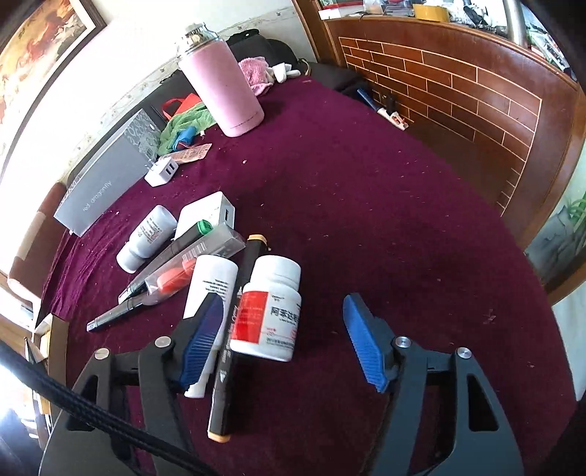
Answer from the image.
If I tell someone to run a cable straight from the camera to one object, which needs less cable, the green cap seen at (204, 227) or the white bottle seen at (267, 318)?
the white bottle
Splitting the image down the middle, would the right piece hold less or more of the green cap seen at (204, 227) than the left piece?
less
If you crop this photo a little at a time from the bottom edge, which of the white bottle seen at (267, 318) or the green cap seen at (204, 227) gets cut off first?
the white bottle
